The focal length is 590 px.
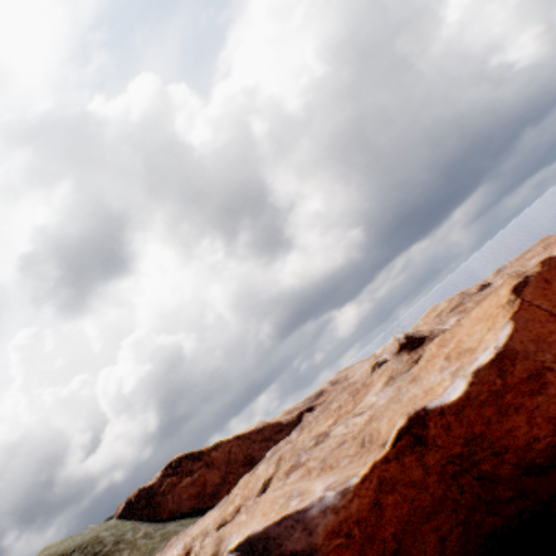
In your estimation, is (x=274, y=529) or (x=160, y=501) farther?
(x=160, y=501)

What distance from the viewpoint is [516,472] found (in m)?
26.5

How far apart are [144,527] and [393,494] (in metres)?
46.2

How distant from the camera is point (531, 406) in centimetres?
2629

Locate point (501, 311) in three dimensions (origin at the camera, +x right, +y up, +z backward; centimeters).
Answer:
(984, -172, -2948)

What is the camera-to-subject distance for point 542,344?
27.5 metres

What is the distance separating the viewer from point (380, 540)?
77.0 ft

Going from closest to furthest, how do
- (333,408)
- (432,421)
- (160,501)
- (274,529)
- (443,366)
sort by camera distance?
1. (274,529)
2. (432,421)
3. (443,366)
4. (333,408)
5. (160,501)

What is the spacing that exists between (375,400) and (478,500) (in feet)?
39.4

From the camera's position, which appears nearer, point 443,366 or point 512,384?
point 512,384

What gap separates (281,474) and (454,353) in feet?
36.7

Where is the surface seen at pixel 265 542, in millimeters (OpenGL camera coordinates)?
(-668, -10536, -23021)

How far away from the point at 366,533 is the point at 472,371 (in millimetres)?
7834

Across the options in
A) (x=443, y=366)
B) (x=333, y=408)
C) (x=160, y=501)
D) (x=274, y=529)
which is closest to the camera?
(x=274, y=529)

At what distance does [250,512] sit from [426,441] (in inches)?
322

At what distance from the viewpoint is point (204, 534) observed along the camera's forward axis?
34339mm

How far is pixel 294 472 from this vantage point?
32.1 m

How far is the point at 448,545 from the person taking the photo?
2529cm

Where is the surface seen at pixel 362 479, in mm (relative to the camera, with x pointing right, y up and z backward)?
(3016, -7933, -23403)

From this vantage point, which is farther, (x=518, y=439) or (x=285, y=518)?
(x=518, y=439)

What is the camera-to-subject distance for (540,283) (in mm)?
30699

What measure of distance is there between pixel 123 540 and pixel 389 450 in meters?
43.9

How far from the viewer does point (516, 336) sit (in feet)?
88.2
